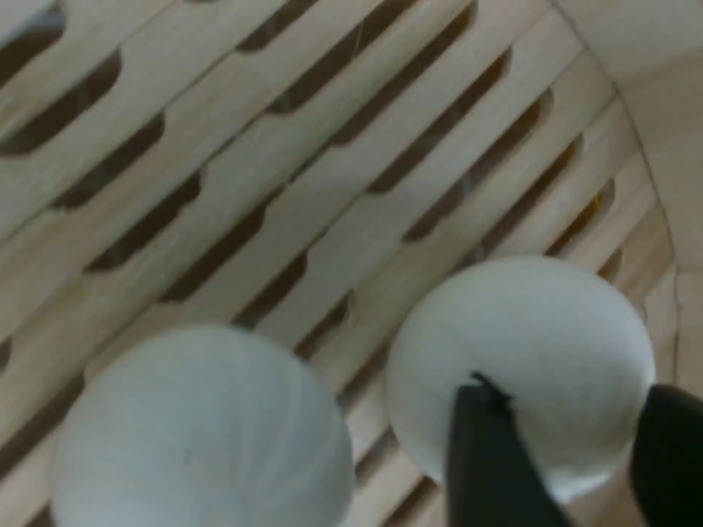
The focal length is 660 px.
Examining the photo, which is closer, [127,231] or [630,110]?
[127,231]

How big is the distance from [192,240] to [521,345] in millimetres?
68

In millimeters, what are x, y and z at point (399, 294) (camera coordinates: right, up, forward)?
(11, -7, 151)

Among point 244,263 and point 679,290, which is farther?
point 679,290

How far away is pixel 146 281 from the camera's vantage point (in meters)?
0.131

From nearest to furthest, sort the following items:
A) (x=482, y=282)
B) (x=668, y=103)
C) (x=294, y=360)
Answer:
(x=294, y=360) < (x=482, y=282) < (x=668, y=103)

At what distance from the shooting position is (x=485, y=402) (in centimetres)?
10.8

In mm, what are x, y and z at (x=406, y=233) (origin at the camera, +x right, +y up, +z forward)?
(13, 7, 152)

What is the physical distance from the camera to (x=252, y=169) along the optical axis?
0.140m

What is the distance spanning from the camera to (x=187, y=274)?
0.134 metres

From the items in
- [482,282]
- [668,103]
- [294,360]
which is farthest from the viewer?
[668,103]

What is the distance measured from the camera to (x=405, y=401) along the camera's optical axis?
0.434ft

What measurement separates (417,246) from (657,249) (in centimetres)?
6.4

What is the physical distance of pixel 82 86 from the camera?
12.9 centimetres

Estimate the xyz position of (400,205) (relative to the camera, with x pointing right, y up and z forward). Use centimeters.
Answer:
(1.1, 1.3, 15.2)

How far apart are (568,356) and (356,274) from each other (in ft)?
0.155

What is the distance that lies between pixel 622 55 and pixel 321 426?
11.5 cm

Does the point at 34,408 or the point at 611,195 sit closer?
the point at 34,408

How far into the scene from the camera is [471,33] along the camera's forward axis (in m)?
0.160

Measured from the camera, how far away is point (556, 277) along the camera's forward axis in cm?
13.3

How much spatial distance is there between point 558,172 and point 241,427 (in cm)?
10.5

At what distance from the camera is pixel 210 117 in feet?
0.447
